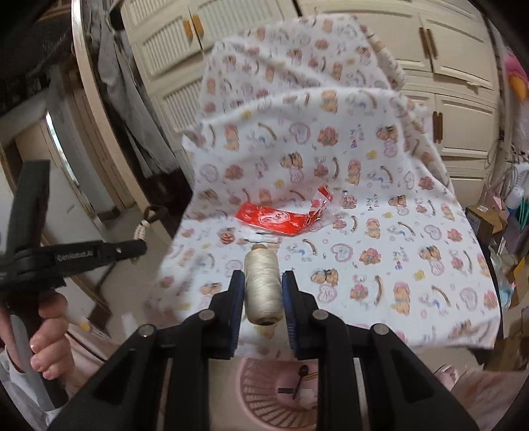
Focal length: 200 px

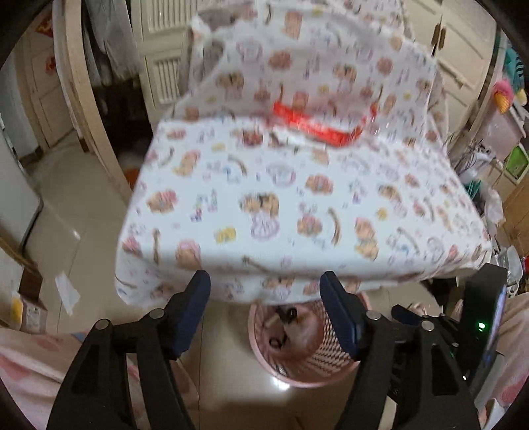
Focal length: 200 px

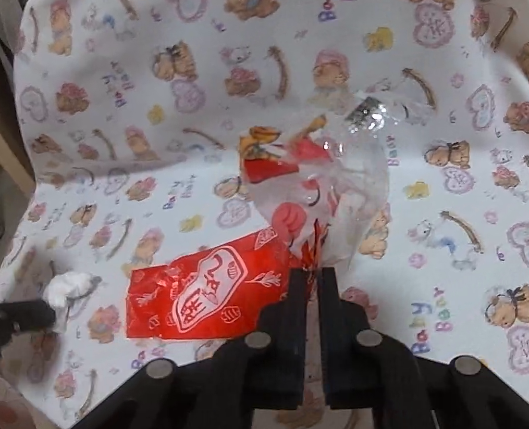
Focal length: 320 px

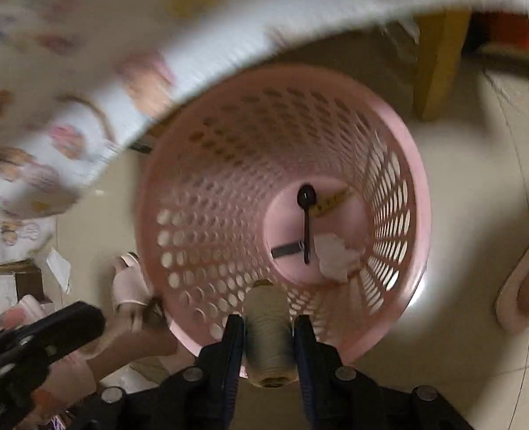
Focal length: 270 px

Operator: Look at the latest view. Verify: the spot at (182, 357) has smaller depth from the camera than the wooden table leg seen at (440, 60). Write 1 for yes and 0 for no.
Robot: 0
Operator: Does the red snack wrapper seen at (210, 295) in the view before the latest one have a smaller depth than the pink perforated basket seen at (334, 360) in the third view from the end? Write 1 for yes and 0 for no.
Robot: 1
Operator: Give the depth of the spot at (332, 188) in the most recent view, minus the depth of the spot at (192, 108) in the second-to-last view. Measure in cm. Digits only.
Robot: 16.1
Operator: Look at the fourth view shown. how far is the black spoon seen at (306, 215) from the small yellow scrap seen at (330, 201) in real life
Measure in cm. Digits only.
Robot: 4.0
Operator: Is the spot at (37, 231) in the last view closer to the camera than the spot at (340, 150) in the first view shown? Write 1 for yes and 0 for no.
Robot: 1
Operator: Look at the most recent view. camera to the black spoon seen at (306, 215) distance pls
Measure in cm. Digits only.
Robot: 38.5
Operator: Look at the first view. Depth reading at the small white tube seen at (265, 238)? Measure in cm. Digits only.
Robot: 33.6
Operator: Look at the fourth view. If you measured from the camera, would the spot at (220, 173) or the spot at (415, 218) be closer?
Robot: spot at (415, 218)
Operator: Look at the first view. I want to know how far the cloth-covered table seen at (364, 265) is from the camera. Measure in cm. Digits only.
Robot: 24.8
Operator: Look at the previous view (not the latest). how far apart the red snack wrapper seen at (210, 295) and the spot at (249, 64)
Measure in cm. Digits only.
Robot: 13.9
